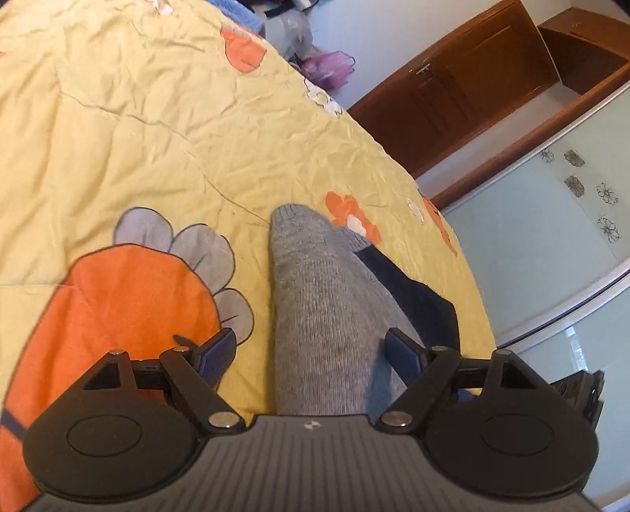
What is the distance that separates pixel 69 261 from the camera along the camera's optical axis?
0.101 meters

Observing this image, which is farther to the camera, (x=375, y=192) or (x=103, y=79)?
(x=375, y=192)

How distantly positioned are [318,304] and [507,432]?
0.114 meters

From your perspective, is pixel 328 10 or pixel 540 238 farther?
pixel 328 10

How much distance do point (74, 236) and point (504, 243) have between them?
4.339 ft

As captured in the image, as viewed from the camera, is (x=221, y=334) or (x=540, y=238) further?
(x=540, y=238)

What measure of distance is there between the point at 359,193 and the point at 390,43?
2.033 m

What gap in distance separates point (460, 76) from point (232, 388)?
2503 mm

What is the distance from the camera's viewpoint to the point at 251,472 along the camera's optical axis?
4.3cm

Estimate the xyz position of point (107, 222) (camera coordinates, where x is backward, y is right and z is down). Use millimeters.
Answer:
(-124, -104, -20)

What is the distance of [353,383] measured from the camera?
0.417 feet

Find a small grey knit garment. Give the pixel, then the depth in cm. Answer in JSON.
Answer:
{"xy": [319, 307], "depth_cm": 15.1}

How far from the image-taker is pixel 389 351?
0.137 meters

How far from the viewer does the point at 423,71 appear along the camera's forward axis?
1754 mm

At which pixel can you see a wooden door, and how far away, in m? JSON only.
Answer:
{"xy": [452, 98], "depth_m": 1.897}

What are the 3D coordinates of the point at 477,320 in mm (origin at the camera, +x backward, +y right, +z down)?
(-552, 360, 126)

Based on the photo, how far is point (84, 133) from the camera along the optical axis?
0.427ft

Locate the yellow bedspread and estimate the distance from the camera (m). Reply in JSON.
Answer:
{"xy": [157, 129], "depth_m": 0.180}

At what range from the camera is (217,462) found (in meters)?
0.045

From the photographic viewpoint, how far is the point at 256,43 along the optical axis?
1.364 feet
